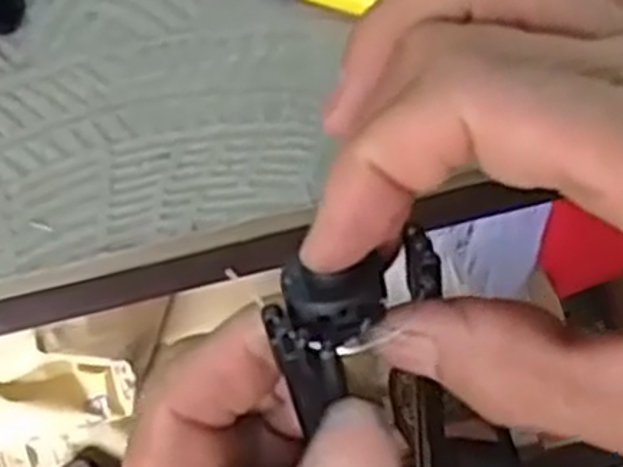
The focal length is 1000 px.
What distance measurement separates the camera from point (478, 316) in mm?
176

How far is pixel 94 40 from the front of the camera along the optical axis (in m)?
0.43

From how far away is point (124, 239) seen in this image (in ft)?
1.25

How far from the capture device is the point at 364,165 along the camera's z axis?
0.16 m

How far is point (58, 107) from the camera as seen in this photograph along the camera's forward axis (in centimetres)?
41.2

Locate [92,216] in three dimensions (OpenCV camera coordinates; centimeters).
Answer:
(-8.3, -0.7, 38.4)

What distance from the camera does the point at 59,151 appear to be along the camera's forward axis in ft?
1.32

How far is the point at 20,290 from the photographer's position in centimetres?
37.8

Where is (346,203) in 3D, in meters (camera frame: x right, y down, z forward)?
(0.006, -0.005, 0.168)

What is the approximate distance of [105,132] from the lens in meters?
0.40

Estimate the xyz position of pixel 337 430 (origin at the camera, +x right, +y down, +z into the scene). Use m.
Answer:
(0.005, 0.034, 0.180)

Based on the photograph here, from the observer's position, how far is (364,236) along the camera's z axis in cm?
17.2
